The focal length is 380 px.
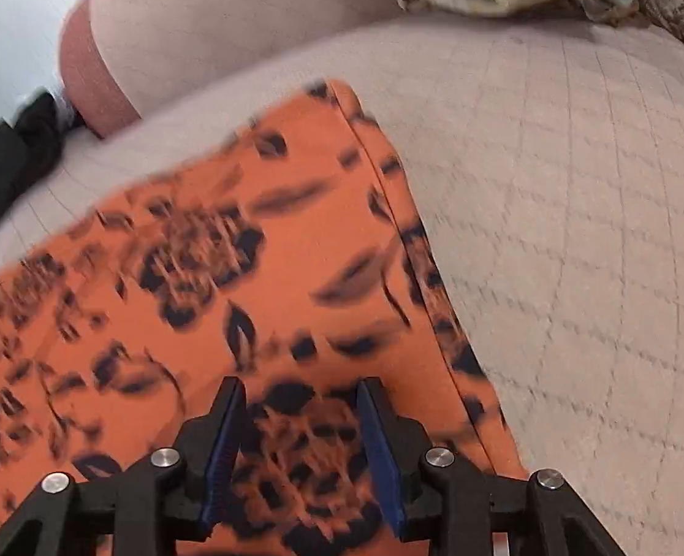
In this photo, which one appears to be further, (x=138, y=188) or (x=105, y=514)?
(x=138, y=188)

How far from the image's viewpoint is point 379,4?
0.357 meters

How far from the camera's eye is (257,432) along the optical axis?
0.126 metres

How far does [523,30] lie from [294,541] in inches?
16.98

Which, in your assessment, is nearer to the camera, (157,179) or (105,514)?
(105,514)

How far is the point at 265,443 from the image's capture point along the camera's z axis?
0.405ft

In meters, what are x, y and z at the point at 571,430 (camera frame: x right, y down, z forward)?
(0.094, 0.060, 0.124)

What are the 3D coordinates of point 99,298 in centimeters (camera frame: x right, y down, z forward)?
(-14.1, 1.2, 19.0)

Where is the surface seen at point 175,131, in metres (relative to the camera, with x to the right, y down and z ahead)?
(-0.168, -0.153, 0.345)

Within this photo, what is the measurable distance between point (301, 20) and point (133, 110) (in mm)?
237

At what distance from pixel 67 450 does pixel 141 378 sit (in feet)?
0.191

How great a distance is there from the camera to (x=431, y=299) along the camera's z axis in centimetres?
13.3

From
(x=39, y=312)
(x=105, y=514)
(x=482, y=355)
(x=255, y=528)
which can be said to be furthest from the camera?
(x=39, y=312)

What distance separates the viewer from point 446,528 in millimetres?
56

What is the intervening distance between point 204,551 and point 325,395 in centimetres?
7.5

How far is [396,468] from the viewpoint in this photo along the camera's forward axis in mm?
74

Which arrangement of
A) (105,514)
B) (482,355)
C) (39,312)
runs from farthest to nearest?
(39,312)
(482,355)
(105,514)

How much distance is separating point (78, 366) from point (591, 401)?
24.8 cm

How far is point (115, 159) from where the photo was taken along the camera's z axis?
35.4 centimetres

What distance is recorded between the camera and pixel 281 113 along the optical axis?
21.8 centimetres

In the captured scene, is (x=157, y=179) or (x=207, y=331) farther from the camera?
(x=157, y=179)

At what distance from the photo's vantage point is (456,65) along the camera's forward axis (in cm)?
27.8

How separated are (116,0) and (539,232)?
51.6cm
